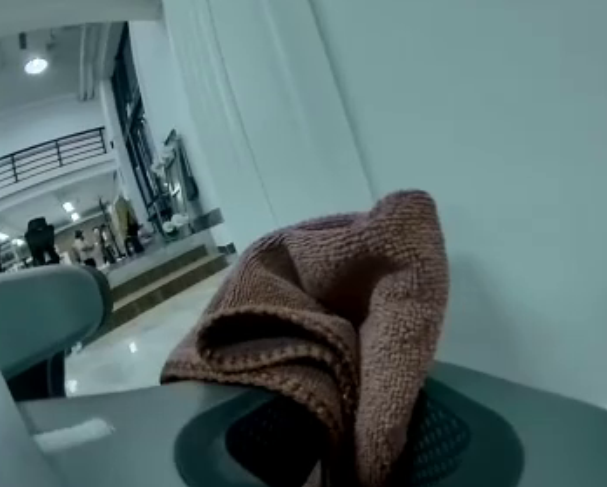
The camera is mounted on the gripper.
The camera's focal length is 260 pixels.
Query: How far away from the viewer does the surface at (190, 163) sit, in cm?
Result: 287.5 cm.
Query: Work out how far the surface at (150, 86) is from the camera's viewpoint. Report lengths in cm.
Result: 291.9 cm.
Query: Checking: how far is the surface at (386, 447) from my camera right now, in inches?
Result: 2.6 in.
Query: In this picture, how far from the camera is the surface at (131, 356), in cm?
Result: 107.1 cm.
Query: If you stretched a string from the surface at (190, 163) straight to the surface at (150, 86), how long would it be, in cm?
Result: 127.0 cm.
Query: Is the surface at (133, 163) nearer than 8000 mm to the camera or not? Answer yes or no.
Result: Yes.
